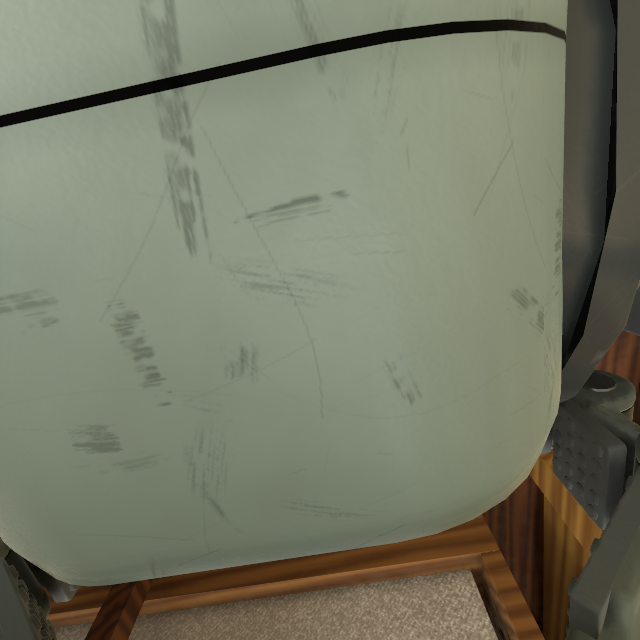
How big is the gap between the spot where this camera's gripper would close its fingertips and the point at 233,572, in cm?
115.2

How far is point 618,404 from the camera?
84 mm

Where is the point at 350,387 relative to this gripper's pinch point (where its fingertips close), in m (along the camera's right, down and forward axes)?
(0.004, -0.015, -0.115)

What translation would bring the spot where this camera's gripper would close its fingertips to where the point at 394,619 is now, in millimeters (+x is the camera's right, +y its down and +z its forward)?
(180, 698, 758)

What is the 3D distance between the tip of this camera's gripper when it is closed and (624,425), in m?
0.10

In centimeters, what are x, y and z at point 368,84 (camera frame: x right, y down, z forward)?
(0.3, -1.6, 2.6)

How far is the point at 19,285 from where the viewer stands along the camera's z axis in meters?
0.03

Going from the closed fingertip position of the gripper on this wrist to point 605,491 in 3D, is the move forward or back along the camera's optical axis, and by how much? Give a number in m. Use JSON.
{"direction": "back", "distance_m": 0.072}

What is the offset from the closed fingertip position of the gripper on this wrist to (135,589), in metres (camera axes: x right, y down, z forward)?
(-0.424, 0.600, 0.722)

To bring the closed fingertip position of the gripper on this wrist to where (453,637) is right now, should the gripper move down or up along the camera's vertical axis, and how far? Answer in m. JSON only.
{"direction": "down", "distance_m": 0.693}

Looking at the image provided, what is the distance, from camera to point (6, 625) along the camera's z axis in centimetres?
6.3

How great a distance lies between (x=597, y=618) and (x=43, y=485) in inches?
2.69

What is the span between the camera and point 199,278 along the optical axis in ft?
0.10

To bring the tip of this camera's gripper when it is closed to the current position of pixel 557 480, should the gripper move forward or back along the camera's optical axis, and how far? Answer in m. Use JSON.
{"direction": "forward", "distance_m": 0.784}

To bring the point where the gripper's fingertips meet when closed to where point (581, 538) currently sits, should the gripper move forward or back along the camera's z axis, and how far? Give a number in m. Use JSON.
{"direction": "forward", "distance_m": 0.722}

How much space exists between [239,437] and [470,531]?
1215mm

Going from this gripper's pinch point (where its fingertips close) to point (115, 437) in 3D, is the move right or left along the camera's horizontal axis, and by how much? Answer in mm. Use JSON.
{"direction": "left", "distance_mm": 18}

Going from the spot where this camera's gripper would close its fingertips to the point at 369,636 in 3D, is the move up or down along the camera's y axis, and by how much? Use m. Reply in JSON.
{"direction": "down", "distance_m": 0.719}

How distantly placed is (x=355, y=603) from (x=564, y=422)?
3.662 ft

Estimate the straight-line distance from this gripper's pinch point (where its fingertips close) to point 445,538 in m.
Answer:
1.10
